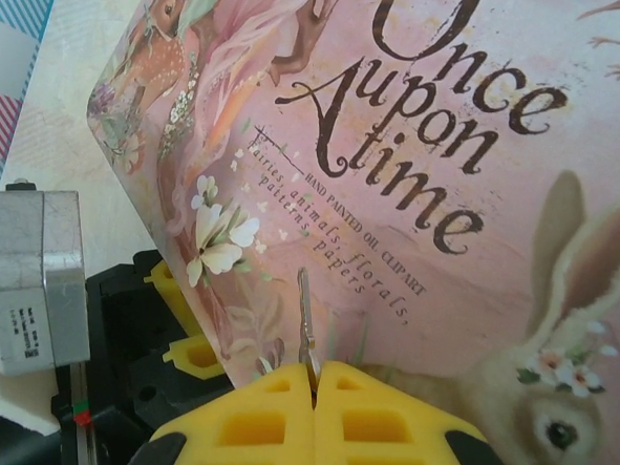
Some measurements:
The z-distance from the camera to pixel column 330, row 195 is 109 millimeters.
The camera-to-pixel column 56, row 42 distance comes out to 479 millimeters.
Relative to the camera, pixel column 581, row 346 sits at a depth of 71 millimeters.
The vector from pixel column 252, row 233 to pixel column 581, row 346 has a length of 83 millimeters.
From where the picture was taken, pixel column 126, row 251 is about 318 millimeters away.
